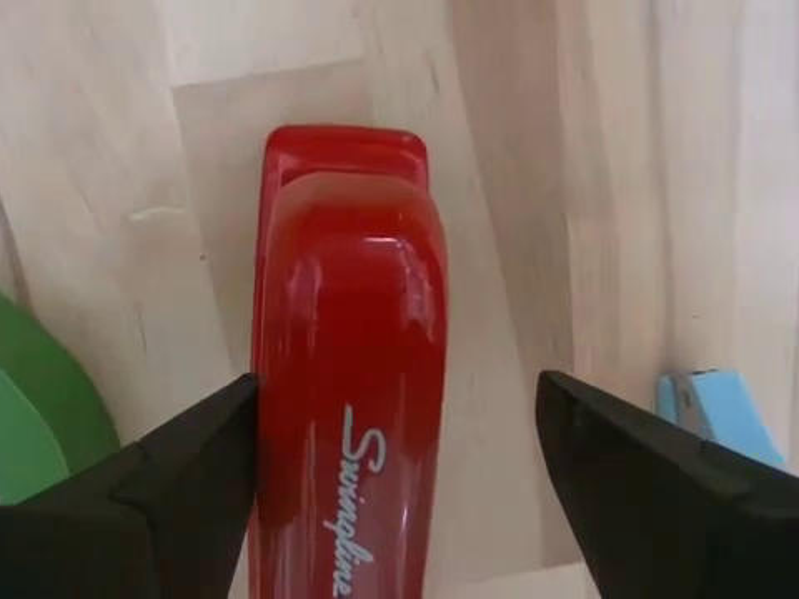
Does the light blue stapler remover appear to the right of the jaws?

yes

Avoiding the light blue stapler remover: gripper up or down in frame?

up

